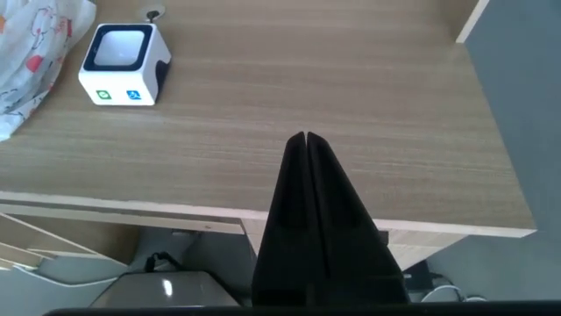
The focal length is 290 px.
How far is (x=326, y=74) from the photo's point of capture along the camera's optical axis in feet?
1.609

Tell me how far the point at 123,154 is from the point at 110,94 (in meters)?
0.099

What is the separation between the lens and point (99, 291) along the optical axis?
0.955m

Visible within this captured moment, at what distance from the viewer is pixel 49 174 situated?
383mm

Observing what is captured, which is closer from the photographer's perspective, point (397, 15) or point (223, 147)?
point (223, 147)

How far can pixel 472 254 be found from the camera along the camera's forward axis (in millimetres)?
1051

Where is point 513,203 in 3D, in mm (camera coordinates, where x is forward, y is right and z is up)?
(365, 299, -60)

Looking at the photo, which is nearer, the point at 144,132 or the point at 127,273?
the point at 144,132

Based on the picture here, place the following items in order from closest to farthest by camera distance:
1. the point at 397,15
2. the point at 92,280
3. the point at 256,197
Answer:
the point at 256,197 → the point at 397,15 → the point at 92,280

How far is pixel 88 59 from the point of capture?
0.415 metres

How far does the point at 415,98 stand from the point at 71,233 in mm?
874

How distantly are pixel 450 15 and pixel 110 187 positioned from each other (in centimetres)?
65.1

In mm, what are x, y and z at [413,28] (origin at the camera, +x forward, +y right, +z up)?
(561, 261, 251)

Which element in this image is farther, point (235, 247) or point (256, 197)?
point (235, 247)

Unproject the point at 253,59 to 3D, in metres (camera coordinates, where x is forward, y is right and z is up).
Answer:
(0.512, -0.047, 0.173)

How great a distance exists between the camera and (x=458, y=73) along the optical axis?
491 mm

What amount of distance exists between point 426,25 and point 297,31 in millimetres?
254

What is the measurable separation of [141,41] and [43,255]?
3.289ft

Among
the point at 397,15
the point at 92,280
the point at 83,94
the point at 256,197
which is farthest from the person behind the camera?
the point at 92,280

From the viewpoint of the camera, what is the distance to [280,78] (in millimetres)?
484

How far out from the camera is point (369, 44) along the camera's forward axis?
53.4 cm

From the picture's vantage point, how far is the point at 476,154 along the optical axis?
405 millimetres

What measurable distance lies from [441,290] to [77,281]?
1.263 meters
